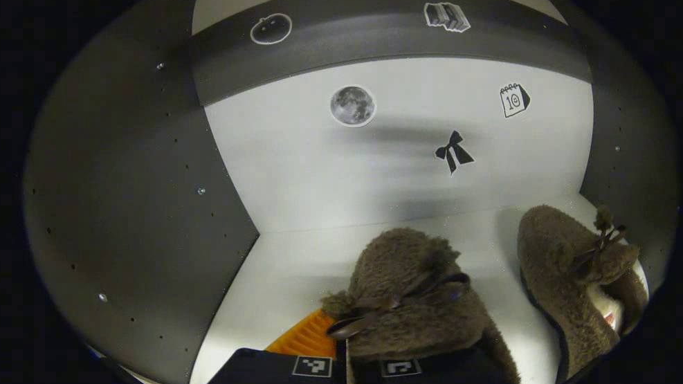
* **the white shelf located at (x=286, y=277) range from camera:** 20.1 centimetres
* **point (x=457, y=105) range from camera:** 16.7 centimetres
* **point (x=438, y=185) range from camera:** 21.4 centimetres
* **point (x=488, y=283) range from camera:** 14.2 centimetres
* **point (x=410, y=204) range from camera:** 23.0 centimetres
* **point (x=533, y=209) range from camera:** 14.4 centimetres
